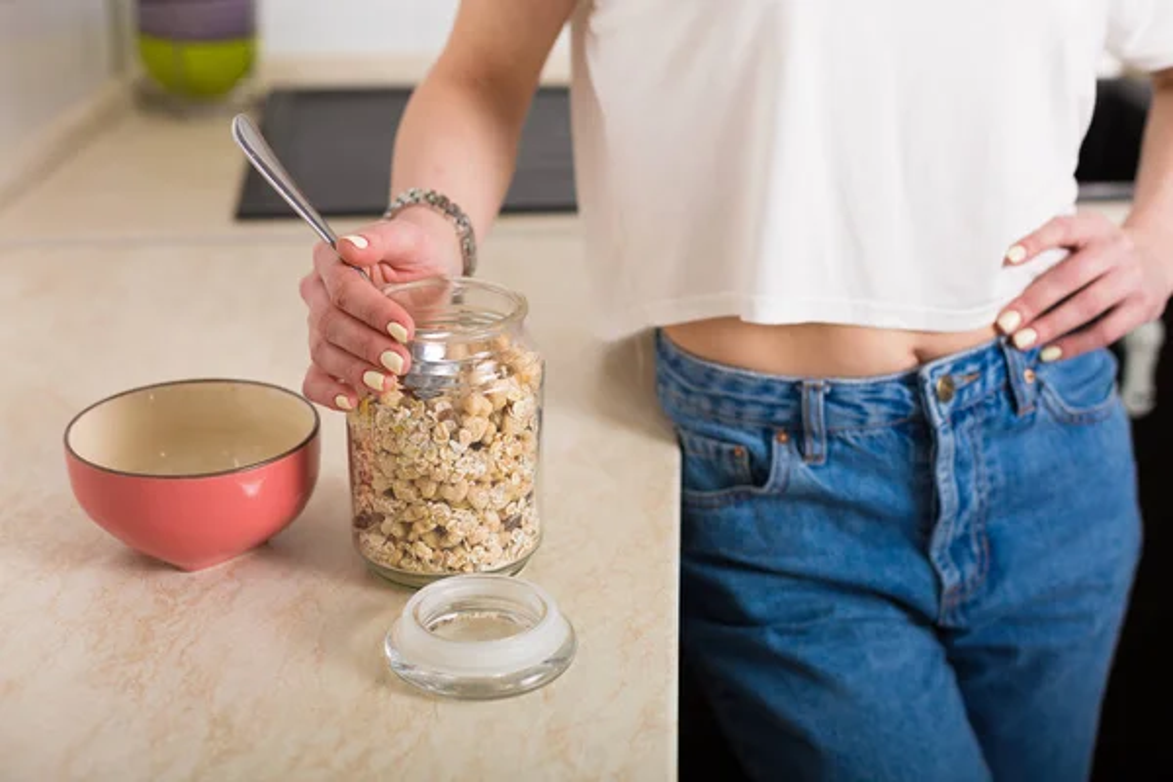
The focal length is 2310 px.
A ruler laid along the metal spoon near (284,184) would read about 0.18 m.
The estimated width of the pink bowl near (194,466) is 0.13 m.
Measured along its longest side, the green bowl near (198,65) is about 0.10 m.
The true width of the glass jar is 0.10 m.
The physical length of the glass jar comes to roughly 0.15 m.
The longest measurement of the glass jar lid is around 0.09 m.
